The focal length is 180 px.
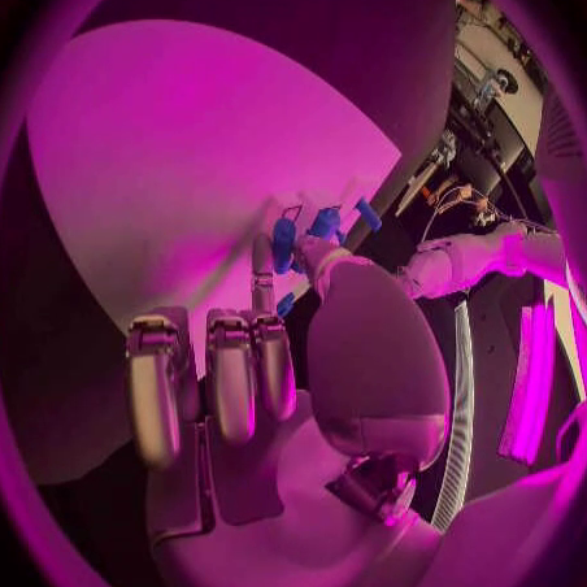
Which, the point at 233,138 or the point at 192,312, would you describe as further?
the point at 192,312

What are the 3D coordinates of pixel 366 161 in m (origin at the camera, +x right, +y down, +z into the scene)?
(0.085, -0.121, 0.167)

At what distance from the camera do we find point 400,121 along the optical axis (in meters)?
0.148

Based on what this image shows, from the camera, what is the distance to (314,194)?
140mm

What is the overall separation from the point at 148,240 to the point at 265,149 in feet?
0.229

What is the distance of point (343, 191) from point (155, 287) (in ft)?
0.637

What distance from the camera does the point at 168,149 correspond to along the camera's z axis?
0.046m

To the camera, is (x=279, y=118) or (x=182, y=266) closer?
(x=279, y=118)

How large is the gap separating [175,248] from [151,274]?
0.019 meters

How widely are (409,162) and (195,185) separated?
0.483 meters

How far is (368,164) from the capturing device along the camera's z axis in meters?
0.175

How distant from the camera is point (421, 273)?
13.68 inches

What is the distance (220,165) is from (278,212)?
0.050 metres

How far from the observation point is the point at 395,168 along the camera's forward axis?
274 mm

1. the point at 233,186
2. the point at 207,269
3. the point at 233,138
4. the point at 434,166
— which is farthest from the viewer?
the point at 434,166

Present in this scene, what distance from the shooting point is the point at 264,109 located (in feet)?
0.201

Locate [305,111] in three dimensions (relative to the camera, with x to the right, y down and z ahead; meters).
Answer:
(0.007, -0.081, 0.075)

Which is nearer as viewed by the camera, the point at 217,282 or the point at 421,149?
the point at 217,282

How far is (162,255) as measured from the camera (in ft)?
0.251

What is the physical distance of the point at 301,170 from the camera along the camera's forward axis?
112 millimetres

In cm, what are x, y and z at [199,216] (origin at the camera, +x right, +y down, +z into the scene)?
(-5.0, -3.3, 8.0)

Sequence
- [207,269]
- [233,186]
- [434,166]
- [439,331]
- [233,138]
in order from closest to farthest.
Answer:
[233,138], [233,186], [207,269], [434,166], [439,331]

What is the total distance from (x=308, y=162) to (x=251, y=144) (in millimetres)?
52
